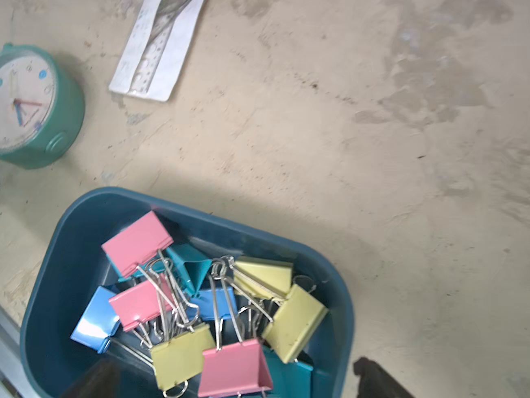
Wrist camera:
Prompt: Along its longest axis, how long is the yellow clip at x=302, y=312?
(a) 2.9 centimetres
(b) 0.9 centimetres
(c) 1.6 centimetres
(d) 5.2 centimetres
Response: d

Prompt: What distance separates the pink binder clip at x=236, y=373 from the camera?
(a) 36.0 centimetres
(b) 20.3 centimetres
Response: b

